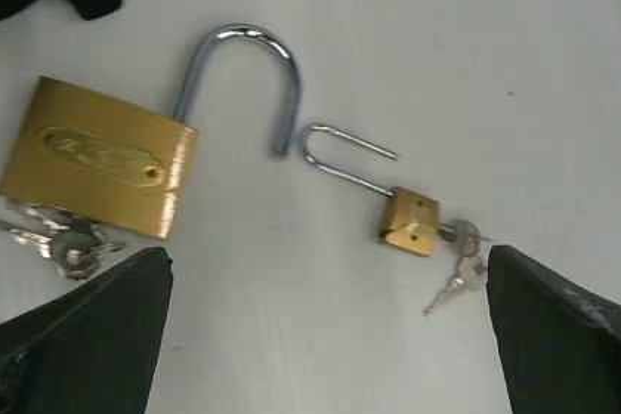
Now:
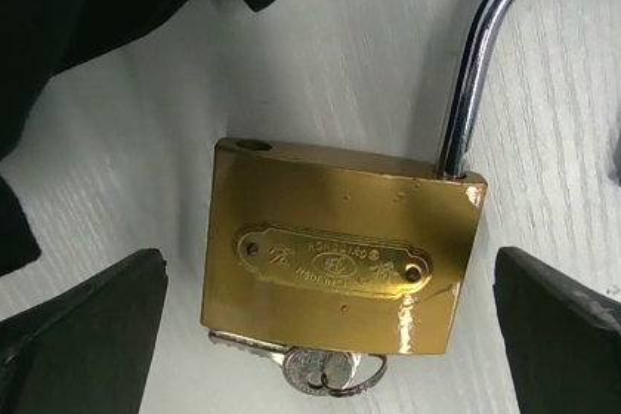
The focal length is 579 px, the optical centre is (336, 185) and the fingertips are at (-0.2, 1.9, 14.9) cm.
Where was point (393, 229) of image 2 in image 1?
[142, 142]
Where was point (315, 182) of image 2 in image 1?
[100, 103]
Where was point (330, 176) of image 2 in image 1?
[109, 102]
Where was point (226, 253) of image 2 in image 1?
[30, 140]
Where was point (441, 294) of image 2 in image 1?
[168, 193]
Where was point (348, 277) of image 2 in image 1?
[110, 165]
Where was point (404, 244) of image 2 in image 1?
[148, 153]
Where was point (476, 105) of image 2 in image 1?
[195, 90]
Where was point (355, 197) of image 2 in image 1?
[122, 117]
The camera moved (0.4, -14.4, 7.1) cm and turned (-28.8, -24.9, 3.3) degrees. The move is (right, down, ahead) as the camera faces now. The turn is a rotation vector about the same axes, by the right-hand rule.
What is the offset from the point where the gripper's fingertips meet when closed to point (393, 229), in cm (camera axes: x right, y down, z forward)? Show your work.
Match in image 1: (142, 142)
Lens distortion: small
With the camera's turn undone = (142, 142) rotated by (28.8, 24.9, -3.3) degrees = (384, -178)
Disparity in y = -178 - 229 = -407 px
Pixels from centre = -178 - 185 = -363 px
Depth = (focal length * move down - pixels from centre * move ahead) / disparity = (579 * (-14.4) - (-363) * 7.1) / (-407) = (-8337.6 - (-2577.3)) / (-407) = -5760.3 / (-407) = 14.2 cm
Right of the camera = (x - centre x) * depth / focal length = (393 - 336) * 14.2 / 579 = 1.4 cm
Down from the camera = (y - centre y) * depth / focal length = (229 - 185) * 14.2 / 579 = 1.1 cm
Offset = (right, down, depth) - fingertips = (1.4, 1.1, 14.2) - (-0.2, 1.9, 14.9) = (1.6, -0.8, -0.7) cm
Is that point where the fingertips would close? maybe
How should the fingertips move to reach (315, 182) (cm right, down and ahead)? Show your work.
Match in image 1: (100, 103)
Lens distortion: small
With the camera's turn undone = (100, 103) rotated by (28.8, 24.9, -3.3) degrees = (334, -219)
Disparity in y = -219 - 182 = -401 px
Pixels from centre = -219 - 185 = -404 px
Depth = (focal length * move down - pixels from centre * move ahead) / disparity = (579 * (-14.4) - (-404) * 7.1) / (-401) = (-8337.6 - (-2868.4)) / (-401) = -5469.2 / (-401) = 13.6 cm
Right of the camera = (x - centre x) * depth / focal length = (315 - 336) * 13.6 / 579 = -0.5 cm
Down from the camera = (y - centre y) * depth / focal length = (182 - 185) * 13.6 / 579 = -0.1 cm
Offset = (right, down, depth) - fingertips = (-0.5, -0.1, 13.6) - (-0.2, 1.9, 14.9) = (-0.3, -2.0, -1.3) cm
Is that point where the fingertips would close? no
